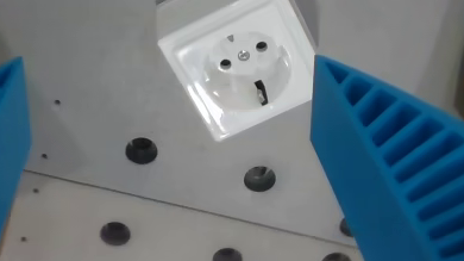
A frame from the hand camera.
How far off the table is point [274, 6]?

Around 0.049 metres.

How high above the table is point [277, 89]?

Around 0.045 metres.

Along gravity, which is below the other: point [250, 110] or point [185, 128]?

Point [185, 128].

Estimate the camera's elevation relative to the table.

Around 0.343 metres.

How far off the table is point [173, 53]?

Around 0.047 metres.

